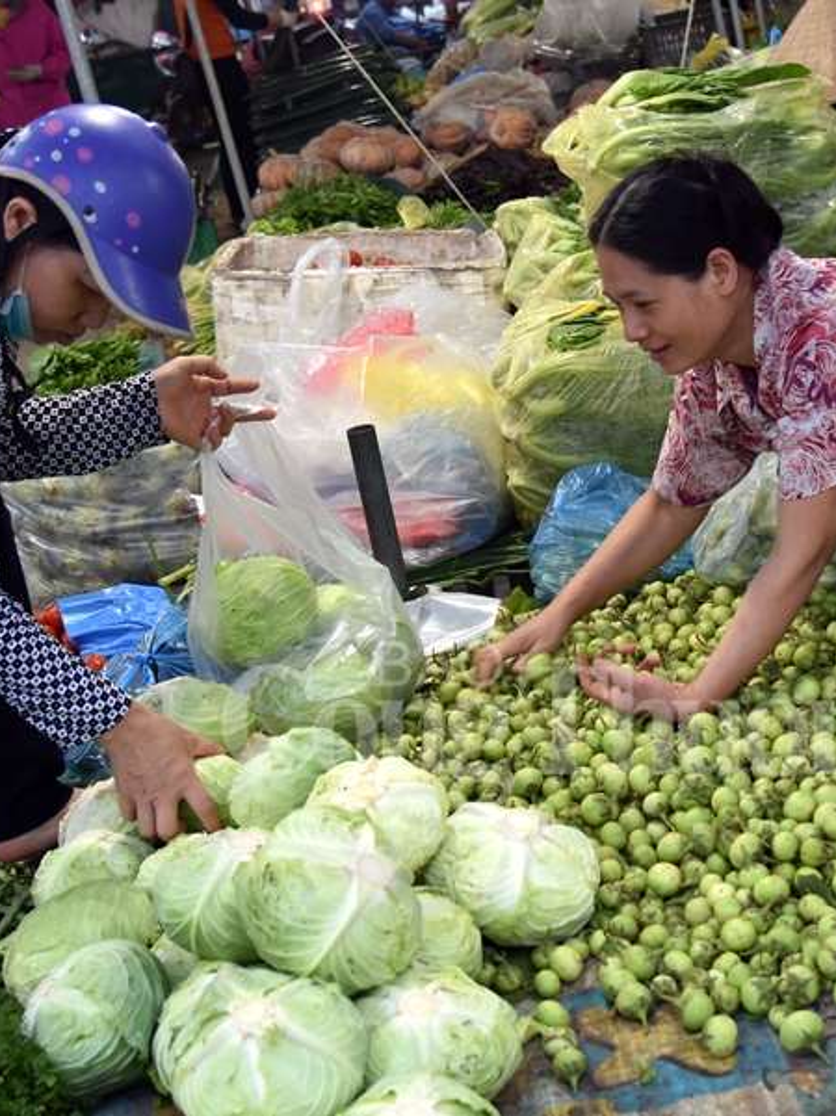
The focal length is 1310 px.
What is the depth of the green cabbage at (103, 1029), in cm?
199.1
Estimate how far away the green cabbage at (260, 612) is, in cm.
292.4
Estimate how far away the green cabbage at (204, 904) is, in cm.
203.1
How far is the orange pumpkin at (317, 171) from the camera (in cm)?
767.2
